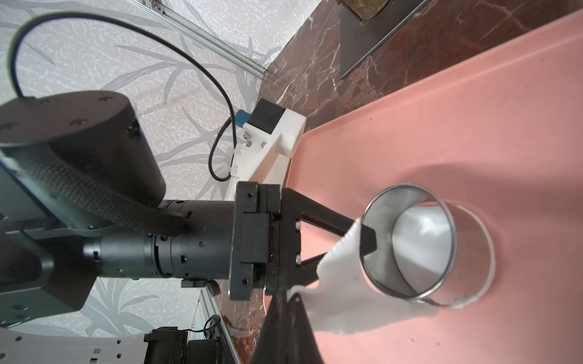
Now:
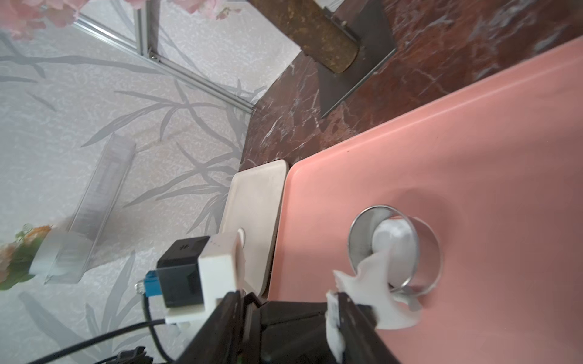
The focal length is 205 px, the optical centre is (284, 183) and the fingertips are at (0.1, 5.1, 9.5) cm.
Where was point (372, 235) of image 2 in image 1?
[393, 224]
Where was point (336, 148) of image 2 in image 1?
[356, 114]
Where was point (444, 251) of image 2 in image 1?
[498, 251]
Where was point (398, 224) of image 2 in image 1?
[431, 214]
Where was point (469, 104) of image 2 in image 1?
[569, 43]
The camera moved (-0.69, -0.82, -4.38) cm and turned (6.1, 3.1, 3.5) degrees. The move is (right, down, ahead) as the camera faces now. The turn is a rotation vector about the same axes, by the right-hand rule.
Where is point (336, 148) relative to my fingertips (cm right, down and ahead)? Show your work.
In image 1: (356, 114)
Lens distortion: small, but non-square pixels can throw off triangulation
Depth ≈ 30.6 cm
Right of the camera ≈ 7.8 cm
Down from the camera ≈ -4.9 cm
From the fingertips = (right, down, depth) - fingertips = (7.8, -4.9, 30.6) - (0.1, 5.1, 9.5) = (7.7, -10.0, 21.1) cm
Between the fingers? no
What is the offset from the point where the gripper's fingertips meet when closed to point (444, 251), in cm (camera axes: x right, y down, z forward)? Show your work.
In image 1: (498, 251)
Lens distortion: small
Without the rotation = (498, 251) rotated by (-6.1, -3.1, -3.5) degrees = (488, 259)
Shift in x = 488 - 444 = 44 px
Pixels from centre = 488 - 284 = 204 px
Depth = (focal length * move right - pixels from centre * move ahead) / shift = (205 * (-0.69) - 204 * (-4.38)) / 44 = (-141.45 - (-893.52)) / 44 = 752.07 / 44 = 17.1 cm
Right of the camera ≈ 13.4 cm
Down from the camera ≈ 5.3 cm
From the fingertips = (right, down, depth) - fingertips = (13.4, 5.3, 17.1) - (0.1, 5.1, 9.5) = (13.3, 0.2, 7.6) cm
Between the fingers? no
